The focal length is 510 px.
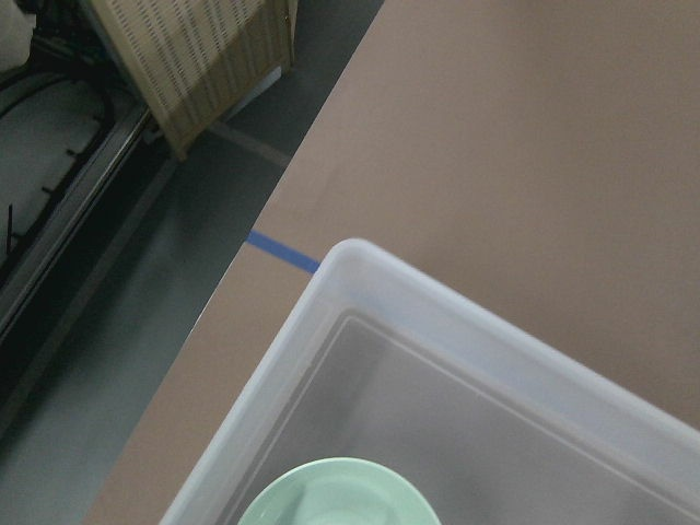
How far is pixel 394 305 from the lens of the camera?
1.103 ft

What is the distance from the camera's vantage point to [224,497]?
32.1 cm

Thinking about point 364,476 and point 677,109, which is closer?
point 364,476

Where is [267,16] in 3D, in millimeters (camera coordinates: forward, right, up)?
(1086, -178, 531)

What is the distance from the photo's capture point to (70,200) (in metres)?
1.07

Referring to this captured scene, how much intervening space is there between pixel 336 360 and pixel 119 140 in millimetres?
961

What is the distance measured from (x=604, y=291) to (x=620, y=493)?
0.469ft

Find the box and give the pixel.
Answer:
(366, 264)

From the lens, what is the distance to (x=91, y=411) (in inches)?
41.96

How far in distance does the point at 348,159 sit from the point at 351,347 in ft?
0.51

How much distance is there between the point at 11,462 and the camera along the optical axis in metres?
1.03

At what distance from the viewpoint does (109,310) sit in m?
1.13

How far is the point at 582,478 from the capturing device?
343mm

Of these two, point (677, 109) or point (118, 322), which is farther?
point (118, 322)

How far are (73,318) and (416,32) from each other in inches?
39.28

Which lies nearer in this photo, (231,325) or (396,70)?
(231,325)

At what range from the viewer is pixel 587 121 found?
17.37 inches

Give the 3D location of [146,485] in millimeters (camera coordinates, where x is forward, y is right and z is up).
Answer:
(331, -133, -143)
